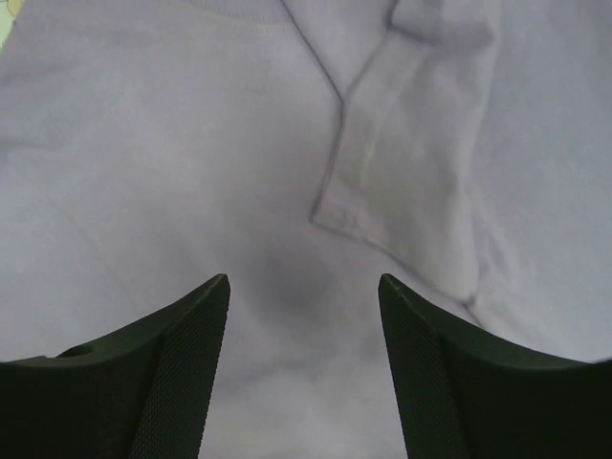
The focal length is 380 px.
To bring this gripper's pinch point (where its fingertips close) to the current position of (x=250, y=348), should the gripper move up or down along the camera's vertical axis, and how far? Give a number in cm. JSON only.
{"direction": "down", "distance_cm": 4.4}

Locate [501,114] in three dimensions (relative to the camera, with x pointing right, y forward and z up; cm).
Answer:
(9.5, 18.1, 5.8)

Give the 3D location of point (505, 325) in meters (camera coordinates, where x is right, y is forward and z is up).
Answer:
(0.103, 0.194, -0.048)

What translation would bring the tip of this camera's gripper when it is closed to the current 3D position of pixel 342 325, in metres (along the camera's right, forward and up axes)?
(0.021, 0.052, -0.030)

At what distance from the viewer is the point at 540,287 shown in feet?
0.622

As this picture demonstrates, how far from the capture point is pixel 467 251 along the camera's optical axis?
0.191 m

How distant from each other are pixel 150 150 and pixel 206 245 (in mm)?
58

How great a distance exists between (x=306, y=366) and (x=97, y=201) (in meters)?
0.146

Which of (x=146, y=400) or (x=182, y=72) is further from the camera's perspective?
(x=182, y=72)

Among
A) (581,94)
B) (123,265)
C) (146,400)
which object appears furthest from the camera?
(123,265)

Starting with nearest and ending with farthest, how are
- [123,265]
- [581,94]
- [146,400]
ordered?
1. [146,400]
2. [581,94]
3. [123,265]

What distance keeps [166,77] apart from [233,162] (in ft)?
0.181

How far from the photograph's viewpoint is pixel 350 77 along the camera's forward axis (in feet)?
0.607

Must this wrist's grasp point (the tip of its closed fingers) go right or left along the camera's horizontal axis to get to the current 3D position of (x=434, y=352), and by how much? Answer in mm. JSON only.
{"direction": "right", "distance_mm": 31}

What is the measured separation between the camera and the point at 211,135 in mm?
194

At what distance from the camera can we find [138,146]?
0.198 meters

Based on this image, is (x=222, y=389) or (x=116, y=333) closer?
(x=116, y=333)

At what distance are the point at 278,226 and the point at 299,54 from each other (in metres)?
0.087

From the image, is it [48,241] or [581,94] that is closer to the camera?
[581,94]

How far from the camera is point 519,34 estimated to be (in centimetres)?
17.6

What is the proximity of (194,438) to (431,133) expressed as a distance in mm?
163

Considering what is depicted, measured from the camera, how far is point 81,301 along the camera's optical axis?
0.696 feet

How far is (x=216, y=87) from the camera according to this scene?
19.1 centimetres

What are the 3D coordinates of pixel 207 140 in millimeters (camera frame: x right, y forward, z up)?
(-51, 195, 49)

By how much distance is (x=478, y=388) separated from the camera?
0.208ft

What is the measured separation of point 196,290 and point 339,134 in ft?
0.355

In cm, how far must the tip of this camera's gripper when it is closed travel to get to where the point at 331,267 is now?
5.1
